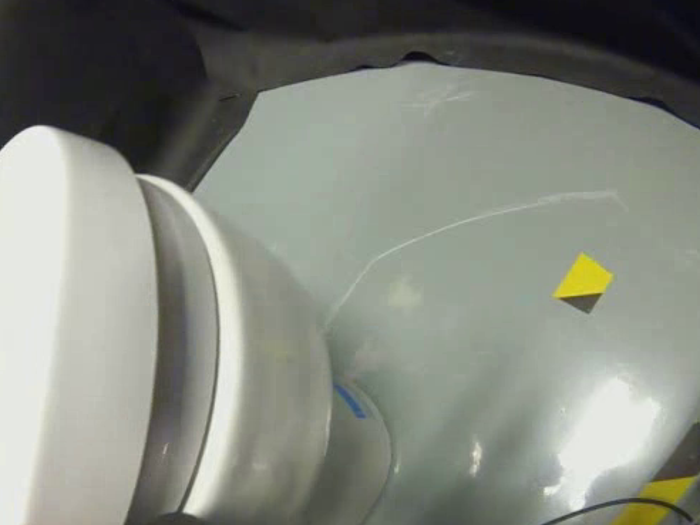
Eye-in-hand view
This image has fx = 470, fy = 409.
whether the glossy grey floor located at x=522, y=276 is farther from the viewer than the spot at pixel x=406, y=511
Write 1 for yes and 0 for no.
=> 1
